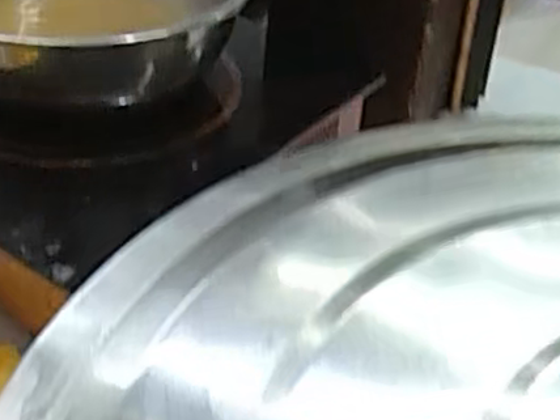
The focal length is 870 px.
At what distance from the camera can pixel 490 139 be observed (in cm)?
50.7

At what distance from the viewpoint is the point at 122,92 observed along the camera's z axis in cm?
56.1

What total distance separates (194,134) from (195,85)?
1.55 inches

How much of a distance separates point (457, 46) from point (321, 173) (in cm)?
37.3

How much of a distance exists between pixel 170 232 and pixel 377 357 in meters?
0.13

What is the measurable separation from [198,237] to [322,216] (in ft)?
0.20

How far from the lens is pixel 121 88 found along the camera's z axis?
1.843 feet

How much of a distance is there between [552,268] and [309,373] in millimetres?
138

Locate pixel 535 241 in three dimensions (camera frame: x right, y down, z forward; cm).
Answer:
(11.7, 1.3, 42.4)

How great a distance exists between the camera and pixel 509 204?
443 millimetres

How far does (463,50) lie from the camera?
78.6cm

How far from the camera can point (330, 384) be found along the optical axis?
1.106ft

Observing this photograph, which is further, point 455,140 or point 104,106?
point 104,106

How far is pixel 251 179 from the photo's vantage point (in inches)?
18.07

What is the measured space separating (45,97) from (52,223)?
0.10 metres

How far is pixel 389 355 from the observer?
34.7 centimetres

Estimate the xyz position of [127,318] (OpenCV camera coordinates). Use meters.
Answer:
(-0.065, 0.045, 0.370)

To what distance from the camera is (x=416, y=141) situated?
1.652 ft

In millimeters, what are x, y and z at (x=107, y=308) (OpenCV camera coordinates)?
(-75, 42, 375)
